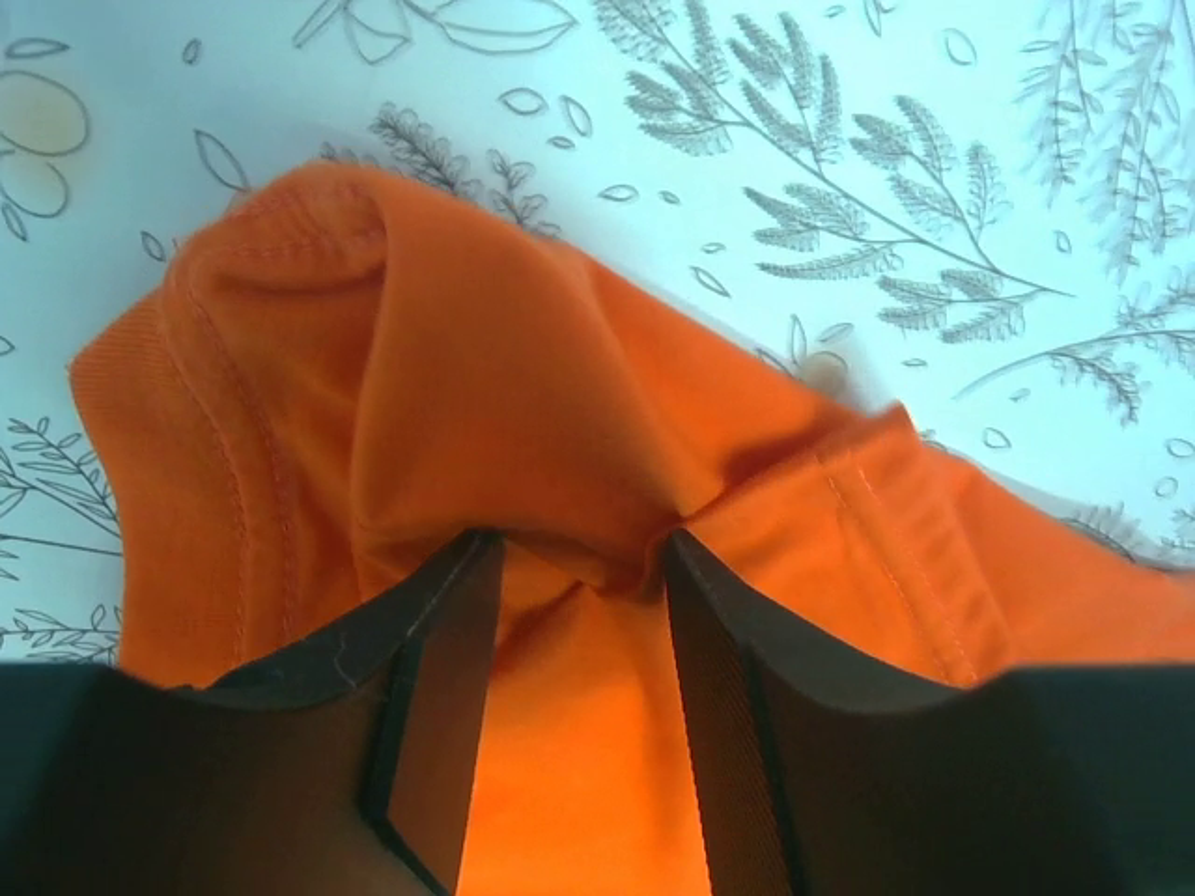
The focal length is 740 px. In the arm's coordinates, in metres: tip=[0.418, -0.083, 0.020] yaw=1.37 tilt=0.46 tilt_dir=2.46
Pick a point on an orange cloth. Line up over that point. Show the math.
Orange cloth: at (363, 372)
Spot straight below the gripper: (576, 543)
Gap right in the image ≈ -0.037 m
Gap up in the image ≈ 0.040 m
Image right, in the arm's axes = (cos(yaw), sin(yaw)) = (cos(1.37), sin(1.37)) = (0.199, 0.980)
Image up, in the arm's axes = (-sin(yaw), cos(yaw)) = (-0.980, 0.199)
Move = gap right * image right + gap up * image up = -0.037 * (0.199, 0.980) + 0.040 * (-0.980, 0.199) = (-0.047, -0.028) m
Target = tip + move = (0.418, -0.083) + (-0.047, -0.028) = (0.371, -0.111) m
Distance to move = sqrt((-0.047)^2 + (-0.028)^2) = 0.055 m
Lined up to begin with (within 0.02 m)? 0.055 >= 0.02, so no
